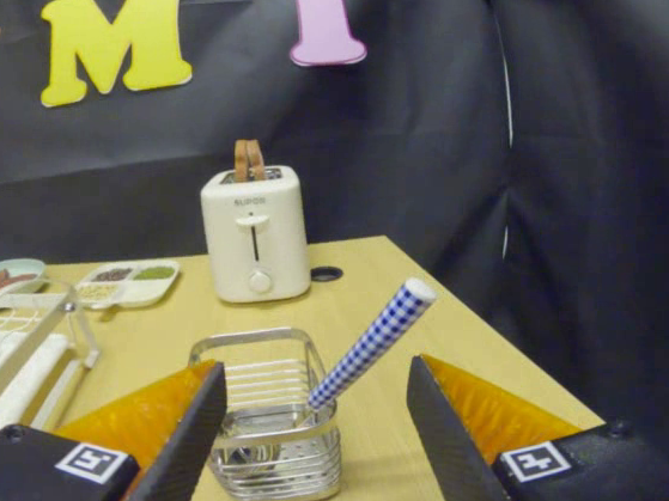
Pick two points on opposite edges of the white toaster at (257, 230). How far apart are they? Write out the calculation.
Real span ≈ 12.0 cm
Edge pixels: (204, 237), (305, 225)
Span in pixels = sqrt((305 - 204)^2 + (237 - 225)^2) = 102 px
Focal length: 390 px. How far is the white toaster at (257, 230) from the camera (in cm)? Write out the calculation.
Distance = focal length * real span / span in pixels = 390 * 12.0 / 102 = 45.9 cm
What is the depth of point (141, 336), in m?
0.377
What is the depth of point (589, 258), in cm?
59.4
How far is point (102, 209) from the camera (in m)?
0.703
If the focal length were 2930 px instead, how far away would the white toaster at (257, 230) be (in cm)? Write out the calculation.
Distance = focal length * real span / span in pixels = 2930 * 12.0 / 102 = 344.7 cm
